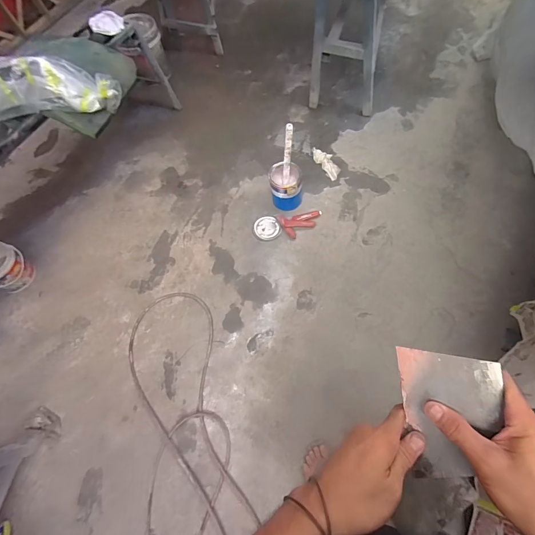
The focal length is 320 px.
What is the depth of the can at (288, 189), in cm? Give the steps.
Endpoints: (281, 161), (289, 211)
Physical size ≈ 25.1 cm
Size in pixels = √((289 − 281)² + (211 − 161)²) = 51 px
Depth = focal length × physical size / size in pixels = 320 × 25.1 / 51 = 157.5 cm
